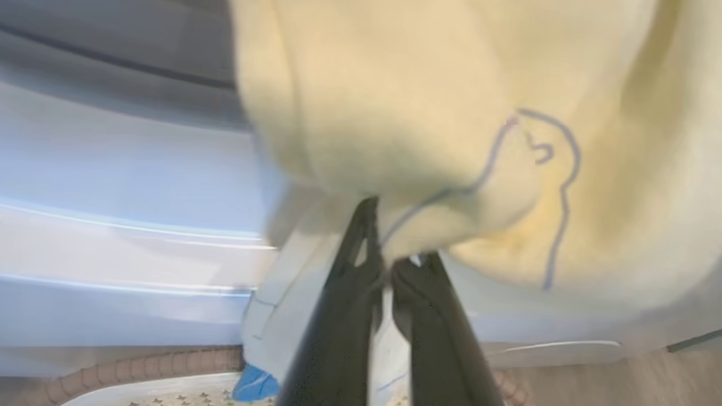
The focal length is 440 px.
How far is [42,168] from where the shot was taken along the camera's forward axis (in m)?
0.122

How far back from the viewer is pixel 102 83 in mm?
98

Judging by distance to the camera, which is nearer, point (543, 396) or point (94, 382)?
point (94, 382)

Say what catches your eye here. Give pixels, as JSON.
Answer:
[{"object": "clothes", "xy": [499, 44]}]

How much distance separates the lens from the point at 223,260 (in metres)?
0.161

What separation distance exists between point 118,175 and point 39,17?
0.052 m

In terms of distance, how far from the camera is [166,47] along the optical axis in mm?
92

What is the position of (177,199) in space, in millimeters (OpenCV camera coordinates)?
(-56, -1, 139)

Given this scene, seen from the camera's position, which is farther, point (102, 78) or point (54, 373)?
point (54, 373)

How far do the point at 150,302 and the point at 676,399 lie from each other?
0.504 metres

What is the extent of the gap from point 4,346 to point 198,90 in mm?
183

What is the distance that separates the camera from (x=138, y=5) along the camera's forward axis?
8.5cm

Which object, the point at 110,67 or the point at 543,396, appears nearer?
the point at 110,67

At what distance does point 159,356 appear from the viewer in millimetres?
229

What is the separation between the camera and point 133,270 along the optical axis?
154 millimetres

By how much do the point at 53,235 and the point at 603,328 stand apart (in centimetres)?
27.2

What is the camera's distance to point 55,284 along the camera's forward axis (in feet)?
0.493

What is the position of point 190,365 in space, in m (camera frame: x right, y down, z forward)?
(-0.084, 0.080, 0.231)
